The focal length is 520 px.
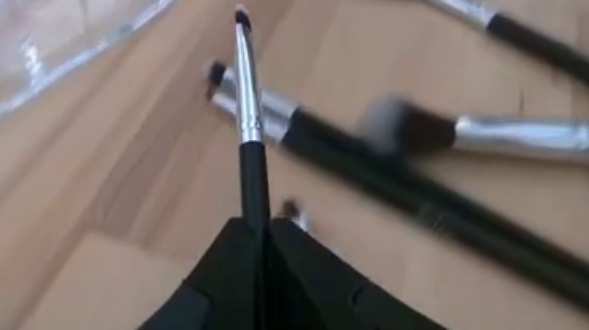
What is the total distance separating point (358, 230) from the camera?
0.498 ft

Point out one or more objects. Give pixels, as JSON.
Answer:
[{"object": "clear holder", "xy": [27, 24]}]

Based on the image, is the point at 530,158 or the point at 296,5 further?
the point at 296,5

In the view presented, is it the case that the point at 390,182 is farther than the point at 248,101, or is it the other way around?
the point at 390,182

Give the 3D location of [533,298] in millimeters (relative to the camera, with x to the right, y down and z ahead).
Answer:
(60, 34, 143)

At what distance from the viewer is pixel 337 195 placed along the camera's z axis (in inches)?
6.26

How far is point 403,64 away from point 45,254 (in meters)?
0.14

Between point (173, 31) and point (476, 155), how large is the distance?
12.1cm

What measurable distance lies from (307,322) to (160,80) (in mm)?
134

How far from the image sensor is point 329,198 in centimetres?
15.8

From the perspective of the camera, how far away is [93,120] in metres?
0.17

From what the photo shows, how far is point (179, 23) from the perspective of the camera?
0.21m

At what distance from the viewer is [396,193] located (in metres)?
0.16

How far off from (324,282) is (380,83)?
12.7 cm

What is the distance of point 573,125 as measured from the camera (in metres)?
0.17

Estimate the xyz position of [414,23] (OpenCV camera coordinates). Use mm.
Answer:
(47, -57, 217)

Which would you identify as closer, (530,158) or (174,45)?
(530,158)

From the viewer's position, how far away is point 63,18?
20.5cm
